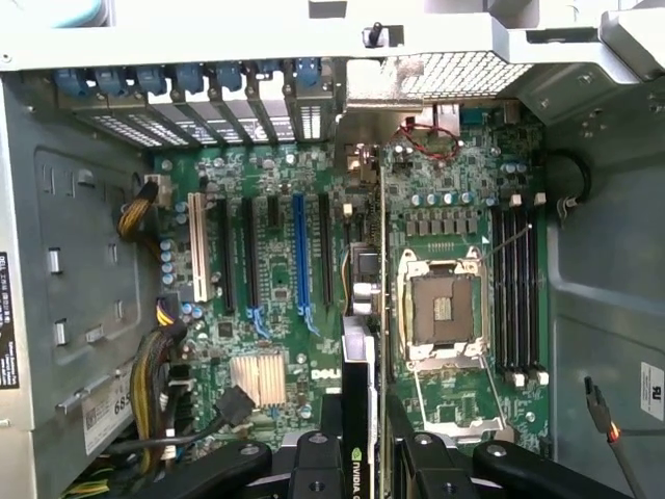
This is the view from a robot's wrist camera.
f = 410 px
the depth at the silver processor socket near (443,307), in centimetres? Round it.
The depth is 34 centimetres.

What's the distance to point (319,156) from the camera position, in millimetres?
335 millimetres or so.

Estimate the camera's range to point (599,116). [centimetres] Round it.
Somewhere near 26 centimetres.

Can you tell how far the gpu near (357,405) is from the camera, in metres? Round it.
It's about 0.12 metres away.

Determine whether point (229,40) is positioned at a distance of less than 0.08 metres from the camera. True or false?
false

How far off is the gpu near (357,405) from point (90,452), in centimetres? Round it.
Somewhere around 20 centimetres.

